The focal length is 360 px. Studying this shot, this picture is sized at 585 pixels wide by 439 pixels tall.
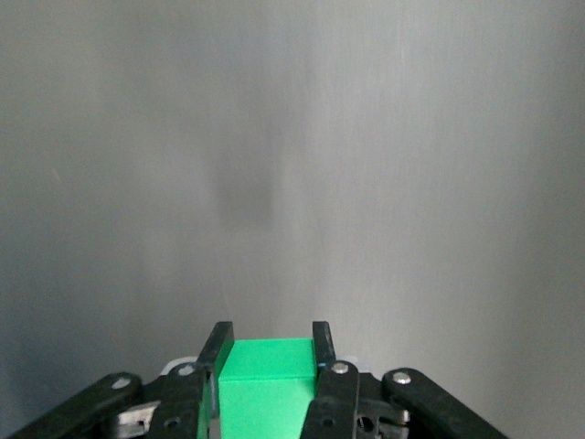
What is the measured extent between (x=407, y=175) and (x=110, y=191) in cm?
21.3

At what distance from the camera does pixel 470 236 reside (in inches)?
10.21

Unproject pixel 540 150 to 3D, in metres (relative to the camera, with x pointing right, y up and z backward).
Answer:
(0.172, 0.051, -0.246)

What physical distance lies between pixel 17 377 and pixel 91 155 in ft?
0.630

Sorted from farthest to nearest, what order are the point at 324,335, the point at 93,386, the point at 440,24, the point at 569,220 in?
the point at 569,220 → the point at 440,24 → the point at 324,335 → the point at 93,386

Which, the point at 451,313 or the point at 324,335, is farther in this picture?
the point at 451,313

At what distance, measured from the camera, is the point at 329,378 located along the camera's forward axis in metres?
0.112

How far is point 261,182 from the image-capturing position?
0.252 m

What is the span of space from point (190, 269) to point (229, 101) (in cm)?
12.5

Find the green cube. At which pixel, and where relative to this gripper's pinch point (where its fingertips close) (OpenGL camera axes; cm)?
[264,384], offset (-0.1, 0.4, 3.7)

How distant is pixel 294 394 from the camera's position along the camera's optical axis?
0.419 ft

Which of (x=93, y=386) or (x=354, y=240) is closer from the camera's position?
(x=93, y=386)

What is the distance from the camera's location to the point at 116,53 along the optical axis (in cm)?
23.5

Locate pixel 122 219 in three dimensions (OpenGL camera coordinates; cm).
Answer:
(-12.6, 0.3, -25.8)

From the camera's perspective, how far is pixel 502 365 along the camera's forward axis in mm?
280

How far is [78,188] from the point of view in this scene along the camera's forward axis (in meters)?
0.253

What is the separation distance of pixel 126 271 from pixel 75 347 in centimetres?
7.9

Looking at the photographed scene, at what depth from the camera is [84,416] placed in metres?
0.094
